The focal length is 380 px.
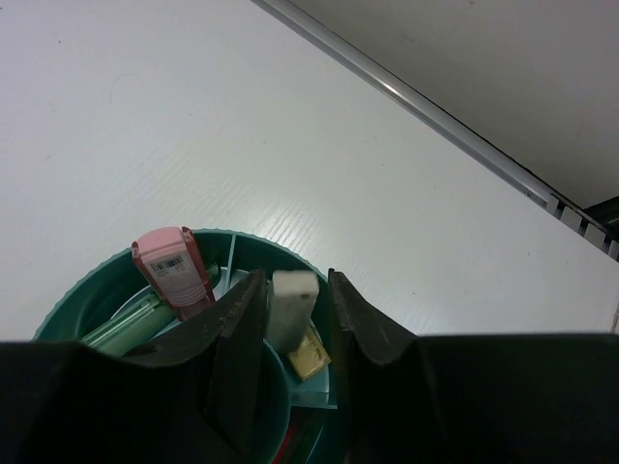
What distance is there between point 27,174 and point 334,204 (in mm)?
219

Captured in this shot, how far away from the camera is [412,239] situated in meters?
0.310

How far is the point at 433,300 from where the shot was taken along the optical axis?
0.298 metres

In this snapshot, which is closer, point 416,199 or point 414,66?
point 416,199

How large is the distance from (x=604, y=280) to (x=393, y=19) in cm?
31.1

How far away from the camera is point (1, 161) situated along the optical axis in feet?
0.845

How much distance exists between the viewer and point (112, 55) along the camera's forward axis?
30.0 centimetres

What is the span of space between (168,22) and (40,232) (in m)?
0.202

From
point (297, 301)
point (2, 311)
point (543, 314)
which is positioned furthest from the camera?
point (543, 314)

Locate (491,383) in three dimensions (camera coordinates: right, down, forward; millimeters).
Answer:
(15, 13, 32)

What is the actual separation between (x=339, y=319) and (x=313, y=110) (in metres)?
0.265

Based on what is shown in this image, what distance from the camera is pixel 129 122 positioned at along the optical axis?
0.940 ft

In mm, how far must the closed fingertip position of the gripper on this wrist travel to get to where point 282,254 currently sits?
41

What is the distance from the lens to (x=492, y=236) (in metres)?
0.328

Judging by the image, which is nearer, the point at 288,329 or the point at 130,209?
the point at 288,329

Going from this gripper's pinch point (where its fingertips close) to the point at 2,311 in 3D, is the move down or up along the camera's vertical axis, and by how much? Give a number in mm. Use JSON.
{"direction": "down", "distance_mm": 30}

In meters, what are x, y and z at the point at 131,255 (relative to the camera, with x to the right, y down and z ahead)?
(-0.083, 0.011, 0.172)

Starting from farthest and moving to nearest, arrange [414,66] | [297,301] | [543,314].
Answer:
[414,66]
[543,314]
[297,301]

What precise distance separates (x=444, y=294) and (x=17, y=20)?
1.296ft

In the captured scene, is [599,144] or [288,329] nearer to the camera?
[288,329]

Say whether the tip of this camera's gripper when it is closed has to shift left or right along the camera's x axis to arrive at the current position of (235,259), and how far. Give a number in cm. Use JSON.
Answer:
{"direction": "left", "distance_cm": 3.5}

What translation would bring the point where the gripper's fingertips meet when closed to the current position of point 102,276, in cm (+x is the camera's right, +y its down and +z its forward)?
(-8.9, 0.2, 2.2)

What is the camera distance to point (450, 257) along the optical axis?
31.2 cm

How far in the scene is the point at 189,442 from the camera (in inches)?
2.41

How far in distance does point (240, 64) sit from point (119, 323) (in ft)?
0.768

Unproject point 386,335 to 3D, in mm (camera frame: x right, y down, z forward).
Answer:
(16, 23, 83)

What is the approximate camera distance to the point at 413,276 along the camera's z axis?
300mm
